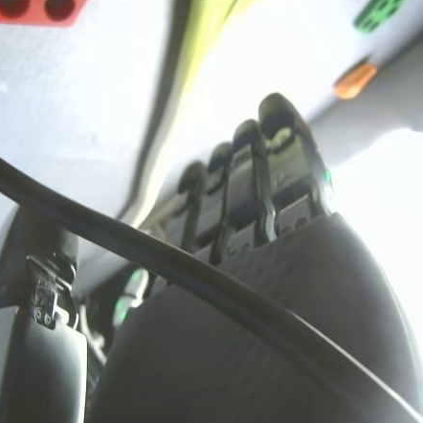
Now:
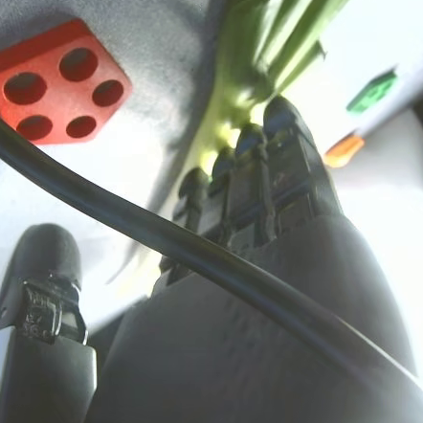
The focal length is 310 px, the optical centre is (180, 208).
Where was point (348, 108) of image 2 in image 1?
[355, 23]
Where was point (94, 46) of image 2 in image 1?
out of view
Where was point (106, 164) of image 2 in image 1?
[95, 64]
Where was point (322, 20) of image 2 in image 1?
out of view
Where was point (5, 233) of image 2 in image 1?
[3, 139]
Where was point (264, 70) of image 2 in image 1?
out of view
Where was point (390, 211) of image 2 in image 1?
[403, 149]
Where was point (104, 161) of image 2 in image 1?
[92, 61]
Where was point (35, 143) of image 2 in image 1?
[15, 20]
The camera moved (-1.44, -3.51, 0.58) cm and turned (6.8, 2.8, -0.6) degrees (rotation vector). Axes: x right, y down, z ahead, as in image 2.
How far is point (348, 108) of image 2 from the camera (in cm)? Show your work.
Same point in image 1: (355, 23)
Lens distortion: small
Without the rotation = (355, 23) rotated by (-6.8, -2.8, 0.6) degrees = (328, 75)
Disparity in y = 75 − 108 = -33 px
Pixels from centre = 75 − 208 = -133 px
Depth = (focal length × move down − pixels from centre × move ahead) ÷ disparity = (310 × (-3.51) − (-133) × 0.58) ÷ (-33) = (-1088.1 − (-77.14)) ÷ (-33) = -1010.96 ÷ (-33) = 30.6 cm
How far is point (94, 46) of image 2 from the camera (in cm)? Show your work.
Same point in image 1: out of view, so can't triangulate
Estimated depth ≈ 10.1 cm
